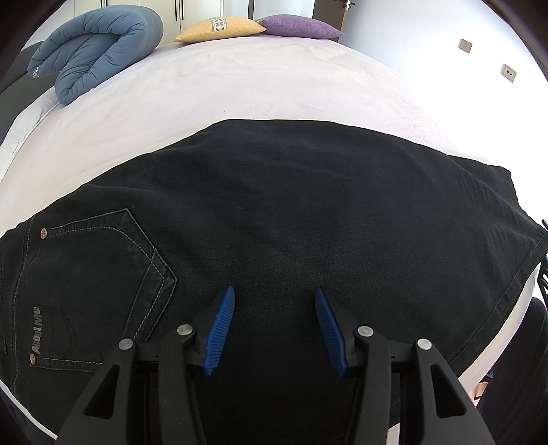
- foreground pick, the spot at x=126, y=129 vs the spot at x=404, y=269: The spot at x=404, y=269
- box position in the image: Not found
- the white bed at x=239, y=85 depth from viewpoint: 26.5 cm
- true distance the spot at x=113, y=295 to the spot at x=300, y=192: 14.8 cm
